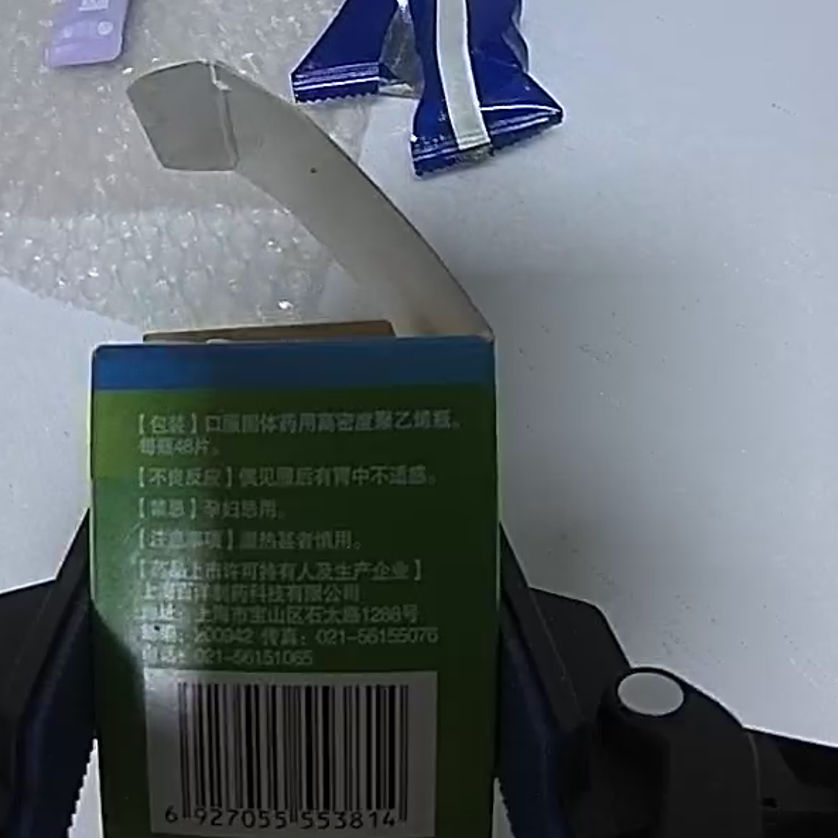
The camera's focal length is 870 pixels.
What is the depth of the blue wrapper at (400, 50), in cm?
26.2
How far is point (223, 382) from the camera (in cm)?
9.7
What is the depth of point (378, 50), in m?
0.25
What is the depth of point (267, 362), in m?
0.10
